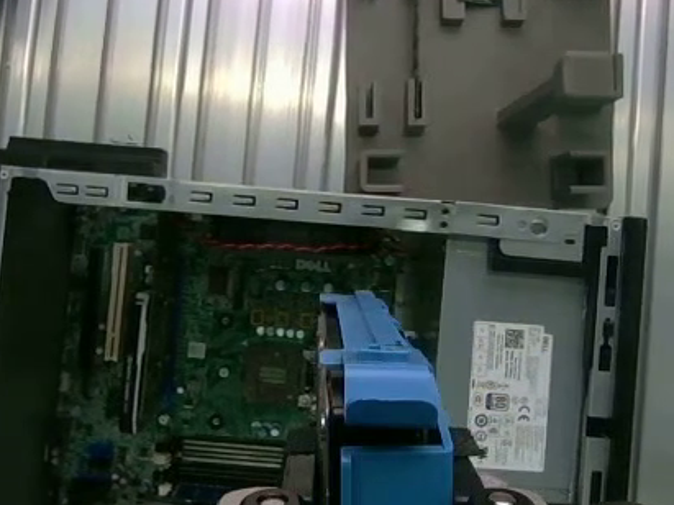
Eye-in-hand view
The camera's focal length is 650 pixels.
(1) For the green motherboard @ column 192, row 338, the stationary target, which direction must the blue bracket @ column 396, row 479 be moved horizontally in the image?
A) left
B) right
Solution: A) left
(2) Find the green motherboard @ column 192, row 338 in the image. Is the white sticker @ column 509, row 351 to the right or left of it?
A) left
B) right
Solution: B) right
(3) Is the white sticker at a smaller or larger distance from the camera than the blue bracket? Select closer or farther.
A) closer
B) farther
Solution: B) farther
